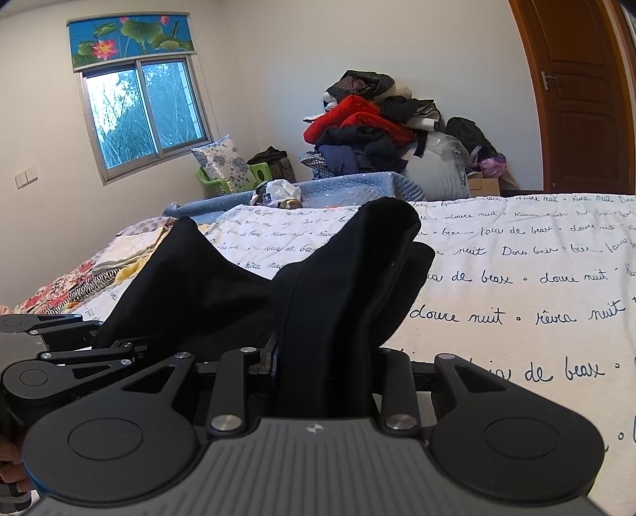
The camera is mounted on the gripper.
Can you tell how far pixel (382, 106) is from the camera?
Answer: 1642 millimeters
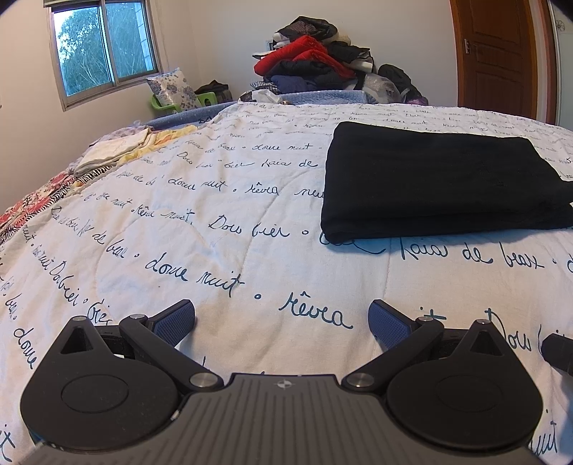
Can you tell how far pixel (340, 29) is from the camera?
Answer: 1781 millimeters
